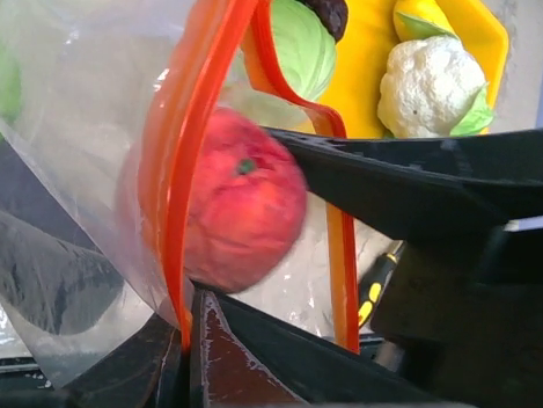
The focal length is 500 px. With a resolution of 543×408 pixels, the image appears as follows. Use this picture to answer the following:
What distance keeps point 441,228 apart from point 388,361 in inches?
1.98

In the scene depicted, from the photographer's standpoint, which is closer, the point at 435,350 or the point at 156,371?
the point at 156,371

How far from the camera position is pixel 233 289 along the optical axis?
0.157m

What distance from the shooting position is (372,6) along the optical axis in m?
0.518

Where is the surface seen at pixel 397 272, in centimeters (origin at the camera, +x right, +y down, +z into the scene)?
(4.8, 2.7, 19.9)

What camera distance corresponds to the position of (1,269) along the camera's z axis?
30.1 cm

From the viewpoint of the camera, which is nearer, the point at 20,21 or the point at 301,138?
the point at 301,138

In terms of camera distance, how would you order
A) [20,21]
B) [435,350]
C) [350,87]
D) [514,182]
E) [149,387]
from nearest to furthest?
[149,387] < [514,182] < [435,350] < [20,21] < [350,87]

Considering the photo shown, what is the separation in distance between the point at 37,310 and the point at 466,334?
266 millimetres

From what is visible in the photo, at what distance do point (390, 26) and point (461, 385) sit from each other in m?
0.468

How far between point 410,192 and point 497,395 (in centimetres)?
6.2

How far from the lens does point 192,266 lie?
0.148m

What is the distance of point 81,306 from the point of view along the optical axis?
0.317m

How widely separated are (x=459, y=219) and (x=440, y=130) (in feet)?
1.102

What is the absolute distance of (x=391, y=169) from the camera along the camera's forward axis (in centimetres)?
15.7

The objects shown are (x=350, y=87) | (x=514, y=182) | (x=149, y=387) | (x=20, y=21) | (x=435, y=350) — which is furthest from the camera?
(x=350, y=87)

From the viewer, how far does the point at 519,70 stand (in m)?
0.756

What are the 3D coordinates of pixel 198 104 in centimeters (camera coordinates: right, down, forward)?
(-1.8, -2.4, 11.9)

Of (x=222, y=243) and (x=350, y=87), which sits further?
(x=350, y=87)

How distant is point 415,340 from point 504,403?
0.044m

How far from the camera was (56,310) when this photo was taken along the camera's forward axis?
312 millimetres

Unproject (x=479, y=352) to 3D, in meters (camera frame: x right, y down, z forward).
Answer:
(0.057, 0.041, 0.142)

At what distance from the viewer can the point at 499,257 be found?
160 millimetres
